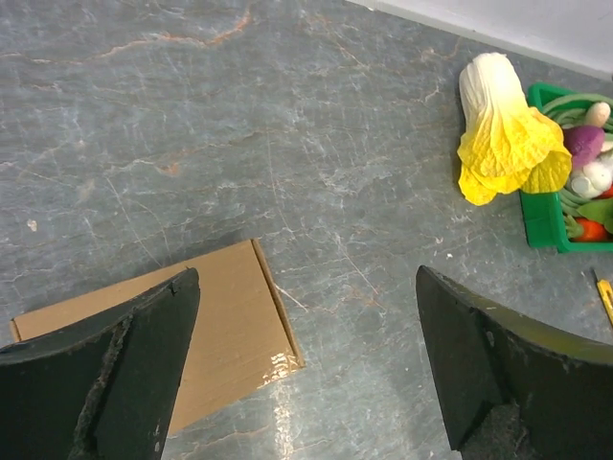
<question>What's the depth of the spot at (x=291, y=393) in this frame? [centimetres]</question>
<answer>37.4 centimetres.</answer>
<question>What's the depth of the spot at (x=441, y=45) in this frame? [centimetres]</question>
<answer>56.4 centimetres.</answer>
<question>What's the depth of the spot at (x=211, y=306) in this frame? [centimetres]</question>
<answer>32.8 centimetres.</answer>
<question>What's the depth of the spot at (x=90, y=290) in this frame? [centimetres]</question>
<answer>32.5 centimetres.</answer>
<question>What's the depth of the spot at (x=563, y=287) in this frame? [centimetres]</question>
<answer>56.0 centimetres.</answer>
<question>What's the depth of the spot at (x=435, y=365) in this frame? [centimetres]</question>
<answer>12.8 centimetres.</answer>
